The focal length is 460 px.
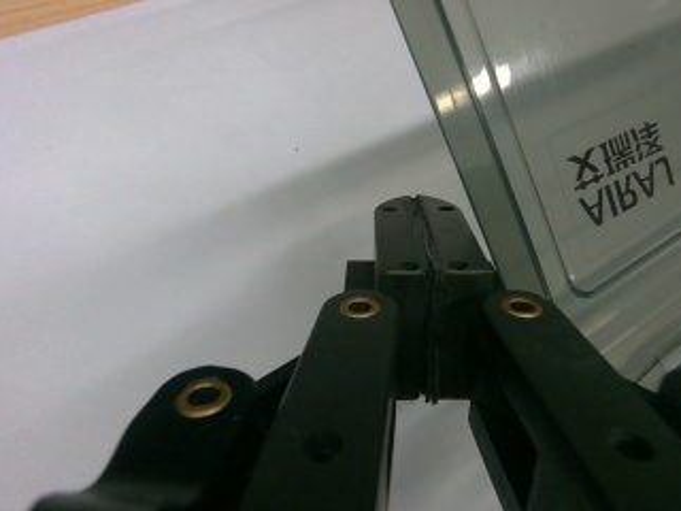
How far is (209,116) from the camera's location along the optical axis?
0.150 meters

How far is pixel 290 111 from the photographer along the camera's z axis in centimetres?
15.3

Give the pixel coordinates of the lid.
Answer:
[633,137]

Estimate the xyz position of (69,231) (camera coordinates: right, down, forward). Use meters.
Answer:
(-0.073, -0.007, 0.131)

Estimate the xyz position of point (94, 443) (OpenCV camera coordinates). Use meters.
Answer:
(-0.056, 0.043, 0.110)

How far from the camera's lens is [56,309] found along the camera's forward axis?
122 mm

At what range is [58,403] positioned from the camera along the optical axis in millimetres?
113

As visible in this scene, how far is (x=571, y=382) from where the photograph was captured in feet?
0.189

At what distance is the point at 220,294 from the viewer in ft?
0.414

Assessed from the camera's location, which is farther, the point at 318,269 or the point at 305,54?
the point at 305,54

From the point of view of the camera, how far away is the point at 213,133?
147 mm

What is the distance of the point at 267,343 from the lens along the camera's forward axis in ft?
0.399

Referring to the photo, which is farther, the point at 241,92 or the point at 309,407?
the point at 241,92

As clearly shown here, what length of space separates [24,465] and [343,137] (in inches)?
4.64

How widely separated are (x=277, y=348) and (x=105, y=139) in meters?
0.083

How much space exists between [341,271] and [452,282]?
0.054m

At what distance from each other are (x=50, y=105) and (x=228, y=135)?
0.054 metres
